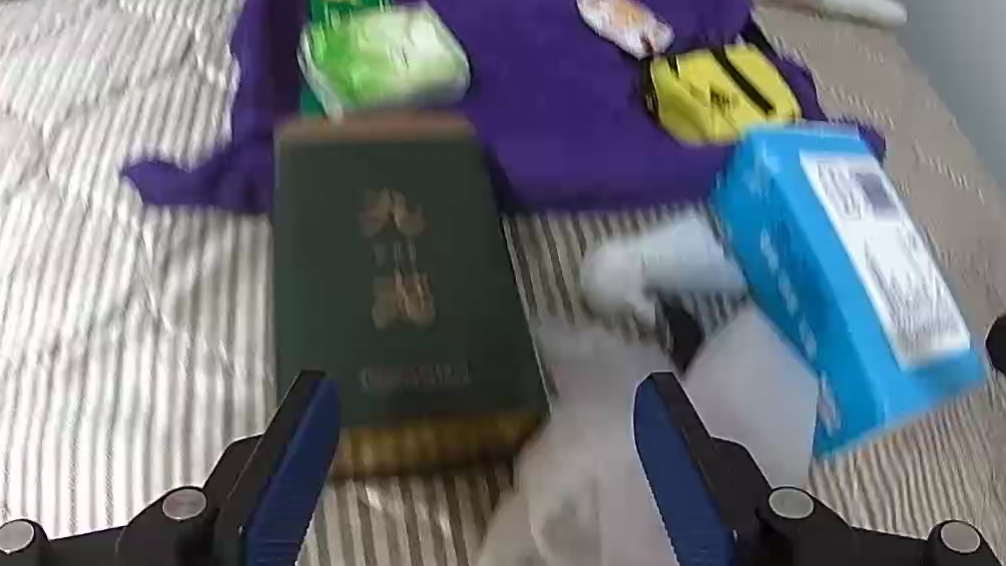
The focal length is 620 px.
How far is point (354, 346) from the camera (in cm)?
17.1
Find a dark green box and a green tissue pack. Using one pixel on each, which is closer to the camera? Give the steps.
Dark green box: pixel (398, 274), depth ≈ 18.7 cm
Green tissue pack: pixel (383, 54), depth ≈ 29.2 cm
Compare the depths: 18.7 < 29.2
Closer to the camera: dark green box
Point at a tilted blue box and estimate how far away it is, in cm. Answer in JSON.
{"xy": [847, 274], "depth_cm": 23.1}
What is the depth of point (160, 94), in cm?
30.0
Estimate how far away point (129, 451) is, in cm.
19.1
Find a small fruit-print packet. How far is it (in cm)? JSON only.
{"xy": [623, 16], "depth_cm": 38.8}
